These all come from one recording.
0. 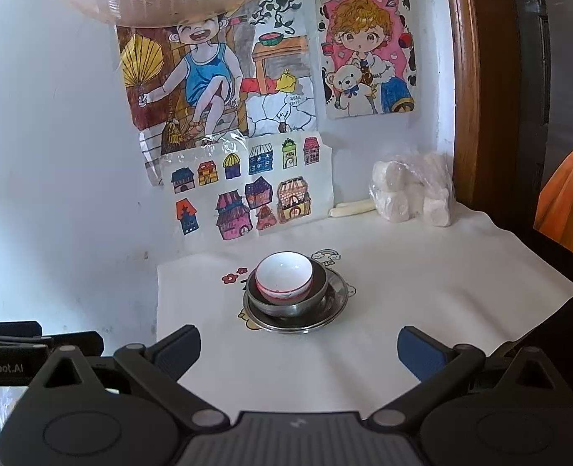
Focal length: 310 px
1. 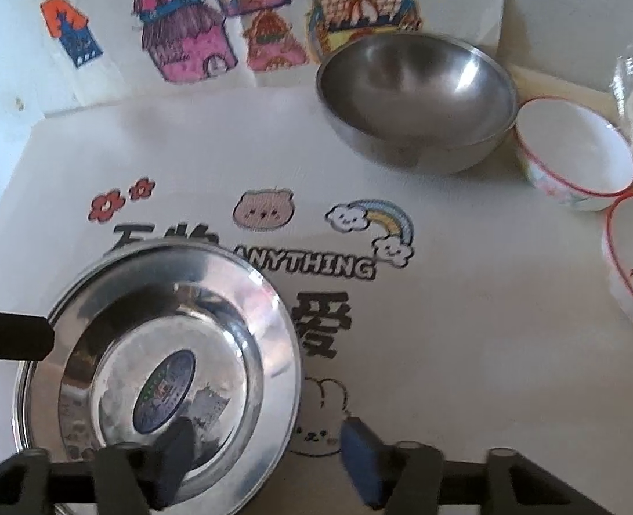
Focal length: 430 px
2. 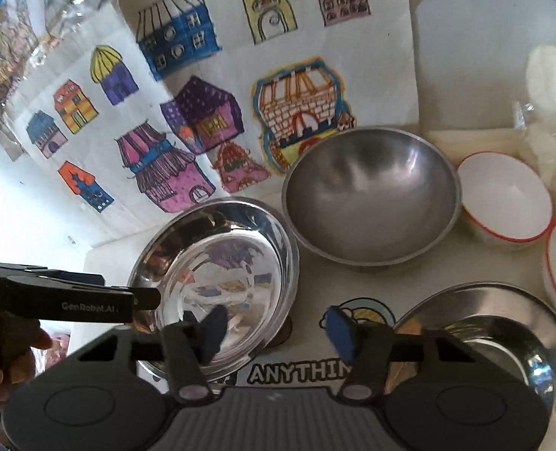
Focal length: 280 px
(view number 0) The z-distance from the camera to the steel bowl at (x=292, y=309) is 17.3 inches.
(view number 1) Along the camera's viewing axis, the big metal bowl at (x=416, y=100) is 10.8 inches out.
